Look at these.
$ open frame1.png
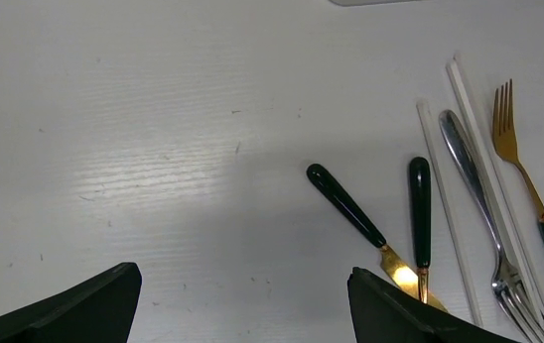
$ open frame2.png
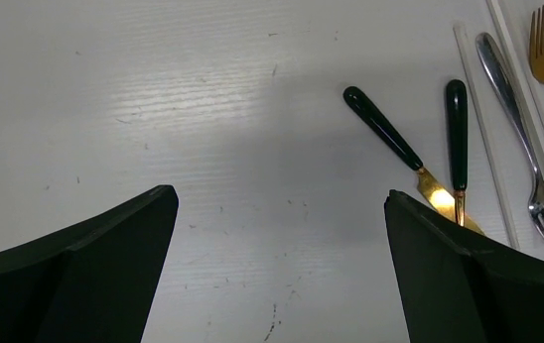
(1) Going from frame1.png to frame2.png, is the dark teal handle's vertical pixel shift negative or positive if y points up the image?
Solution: Positive
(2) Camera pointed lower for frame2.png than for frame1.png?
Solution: Yes
